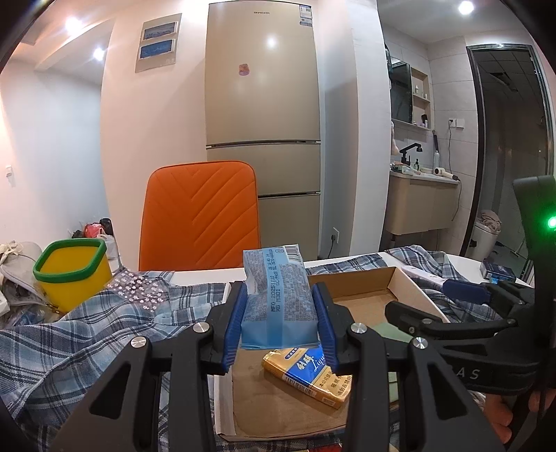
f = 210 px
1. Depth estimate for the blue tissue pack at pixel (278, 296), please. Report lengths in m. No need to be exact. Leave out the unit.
0.11
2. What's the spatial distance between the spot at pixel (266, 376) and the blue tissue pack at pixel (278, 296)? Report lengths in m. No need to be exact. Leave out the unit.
0.13
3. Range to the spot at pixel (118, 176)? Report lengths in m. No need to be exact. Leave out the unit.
1.21
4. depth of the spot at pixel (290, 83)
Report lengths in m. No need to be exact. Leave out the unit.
0.79
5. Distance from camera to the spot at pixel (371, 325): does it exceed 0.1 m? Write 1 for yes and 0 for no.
1
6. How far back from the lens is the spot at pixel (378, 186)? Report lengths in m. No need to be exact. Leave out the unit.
1.13
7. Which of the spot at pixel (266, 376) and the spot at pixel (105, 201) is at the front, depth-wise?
spot at pixel (266, 376)
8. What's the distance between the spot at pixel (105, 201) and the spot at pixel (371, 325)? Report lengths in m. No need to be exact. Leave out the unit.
3.48
